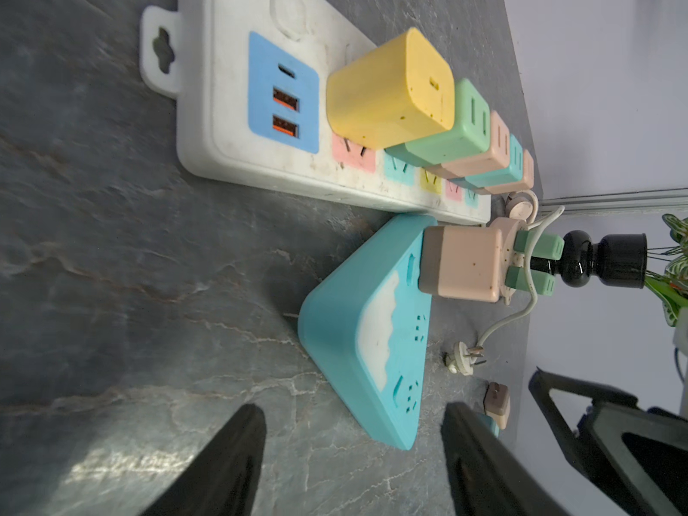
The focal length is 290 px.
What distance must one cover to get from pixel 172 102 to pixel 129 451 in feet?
0.396

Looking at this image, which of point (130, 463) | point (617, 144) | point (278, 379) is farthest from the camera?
point (617, 144)

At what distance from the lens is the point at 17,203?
0.273ft

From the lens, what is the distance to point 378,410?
0.494ft

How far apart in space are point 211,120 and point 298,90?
0.041m

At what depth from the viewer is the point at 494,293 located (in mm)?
160

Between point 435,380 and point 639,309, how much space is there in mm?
630

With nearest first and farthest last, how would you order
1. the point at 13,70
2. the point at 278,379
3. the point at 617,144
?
the point at 13,70, the point at 278,379, the point at 617,144

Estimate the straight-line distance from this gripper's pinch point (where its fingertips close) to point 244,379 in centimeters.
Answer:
6.3

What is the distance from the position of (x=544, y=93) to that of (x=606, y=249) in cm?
29.9

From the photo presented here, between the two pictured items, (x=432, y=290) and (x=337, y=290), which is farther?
(x=432, y=290)

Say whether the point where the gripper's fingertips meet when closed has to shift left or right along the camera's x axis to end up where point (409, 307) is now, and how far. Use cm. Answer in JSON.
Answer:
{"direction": "right", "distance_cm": 3.6}

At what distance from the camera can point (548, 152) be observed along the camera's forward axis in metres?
0.667

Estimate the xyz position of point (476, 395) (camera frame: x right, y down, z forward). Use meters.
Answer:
(0.179, 0.173, 0.389)

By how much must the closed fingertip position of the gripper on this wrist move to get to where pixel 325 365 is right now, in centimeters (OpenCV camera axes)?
(-1.0, -0.2, 4.1)

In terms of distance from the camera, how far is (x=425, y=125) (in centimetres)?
12.4

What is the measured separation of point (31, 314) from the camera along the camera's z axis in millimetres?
86

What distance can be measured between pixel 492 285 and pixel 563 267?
1.604ft

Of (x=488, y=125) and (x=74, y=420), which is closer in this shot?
(x=74, y=420)

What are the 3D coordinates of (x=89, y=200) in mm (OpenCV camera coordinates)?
(-82, -18, 94)

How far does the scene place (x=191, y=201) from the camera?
117 millimetres

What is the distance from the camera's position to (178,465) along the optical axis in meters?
0.117

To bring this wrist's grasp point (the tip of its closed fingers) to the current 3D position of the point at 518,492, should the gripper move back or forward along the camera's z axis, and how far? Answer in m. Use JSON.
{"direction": "back", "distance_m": 0.038}

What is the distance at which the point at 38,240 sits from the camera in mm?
87

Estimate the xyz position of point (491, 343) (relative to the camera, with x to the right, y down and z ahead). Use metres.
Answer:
(0.221, 0.119, 0.432)

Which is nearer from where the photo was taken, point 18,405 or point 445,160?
point 18,405

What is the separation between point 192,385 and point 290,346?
1.92 inches
